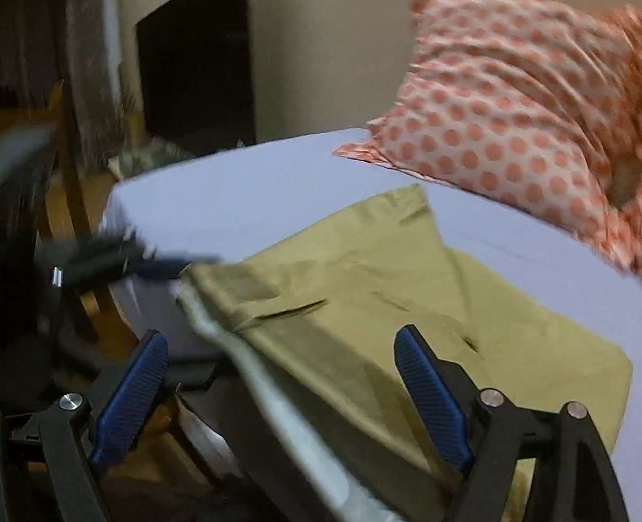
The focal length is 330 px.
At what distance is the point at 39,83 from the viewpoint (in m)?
2.74

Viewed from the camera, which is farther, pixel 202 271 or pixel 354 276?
pixel 354 276

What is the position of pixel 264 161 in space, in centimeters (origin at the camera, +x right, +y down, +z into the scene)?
(-9.7, -17.4, 55.7)

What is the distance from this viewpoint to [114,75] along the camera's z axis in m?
2.37

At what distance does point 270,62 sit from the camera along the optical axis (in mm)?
959

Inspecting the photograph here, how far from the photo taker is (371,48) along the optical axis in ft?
2.28

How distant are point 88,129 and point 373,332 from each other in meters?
3.53

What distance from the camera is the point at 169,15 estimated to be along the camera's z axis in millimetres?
1014

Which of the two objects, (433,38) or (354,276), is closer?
(354,276)

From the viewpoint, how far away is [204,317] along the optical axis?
157 millimetres

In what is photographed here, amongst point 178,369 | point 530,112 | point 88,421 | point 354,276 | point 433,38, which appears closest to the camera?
point 88,421

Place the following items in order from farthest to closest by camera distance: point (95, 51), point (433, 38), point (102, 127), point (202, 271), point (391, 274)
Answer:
point (102, 127) > point (95, 51) > point (433, 38) > point (391, 274) > point (202, 271)

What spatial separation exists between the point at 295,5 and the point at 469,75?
63.8cm

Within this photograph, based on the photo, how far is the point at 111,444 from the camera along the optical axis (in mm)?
63

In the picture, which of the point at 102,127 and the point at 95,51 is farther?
the point at 102,127

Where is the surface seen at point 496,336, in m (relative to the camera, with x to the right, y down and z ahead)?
(0.129, 0.055, 0.213)

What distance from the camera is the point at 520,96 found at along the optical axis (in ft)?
1.35

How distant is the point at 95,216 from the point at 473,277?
246.9 cm

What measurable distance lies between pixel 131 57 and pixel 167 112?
4.829 feet

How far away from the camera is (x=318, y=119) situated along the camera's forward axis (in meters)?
0.93

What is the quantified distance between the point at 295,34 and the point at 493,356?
3.262 feet

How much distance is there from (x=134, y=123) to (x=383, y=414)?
2419mm

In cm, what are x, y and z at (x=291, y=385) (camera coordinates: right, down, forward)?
(-1.1, 5.2, 13.0)
